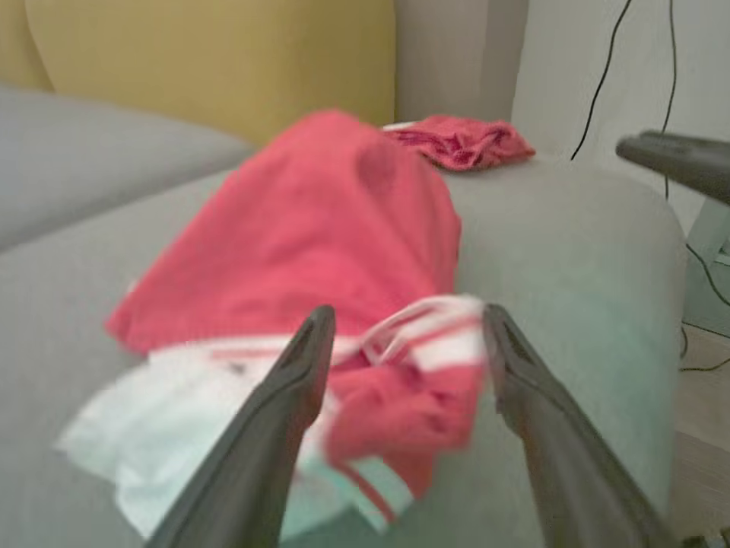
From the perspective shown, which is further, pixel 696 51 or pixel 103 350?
pixel 696 51

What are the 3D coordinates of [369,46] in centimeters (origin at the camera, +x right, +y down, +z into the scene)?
(1.0, -41.7, 69.5)

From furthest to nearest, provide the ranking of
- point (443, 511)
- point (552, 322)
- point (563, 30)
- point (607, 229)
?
point (563, 30), point (607, 229), point (552, 322), point (443, 511)

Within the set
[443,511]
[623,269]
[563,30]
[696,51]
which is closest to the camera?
[443,511]

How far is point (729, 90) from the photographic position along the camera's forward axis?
26.60 inches

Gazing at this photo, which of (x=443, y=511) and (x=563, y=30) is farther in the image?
(x=563, y=30)

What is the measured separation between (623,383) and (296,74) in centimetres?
65.0

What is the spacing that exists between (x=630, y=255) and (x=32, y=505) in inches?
16.17

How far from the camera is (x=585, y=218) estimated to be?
34.5 cm

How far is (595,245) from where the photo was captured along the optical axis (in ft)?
0.995

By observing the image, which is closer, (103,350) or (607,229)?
(103,350)

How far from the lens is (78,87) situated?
117.3 cm

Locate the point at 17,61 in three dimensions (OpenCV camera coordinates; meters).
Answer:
(-1.215, -0.744, 1.385)

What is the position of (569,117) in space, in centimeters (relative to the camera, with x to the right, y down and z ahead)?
(51.6, -39.8, 89.6)

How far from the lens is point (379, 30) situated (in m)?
0.703

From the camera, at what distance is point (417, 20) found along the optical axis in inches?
30.11

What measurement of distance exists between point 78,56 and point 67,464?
1.312 metres

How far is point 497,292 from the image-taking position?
0.840 ft

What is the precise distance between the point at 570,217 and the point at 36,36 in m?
1.641

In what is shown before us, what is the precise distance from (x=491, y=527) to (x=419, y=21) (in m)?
0.881

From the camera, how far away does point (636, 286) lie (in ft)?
0.854

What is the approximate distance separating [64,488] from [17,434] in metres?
0.053

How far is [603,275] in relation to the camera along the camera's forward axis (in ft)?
0.884
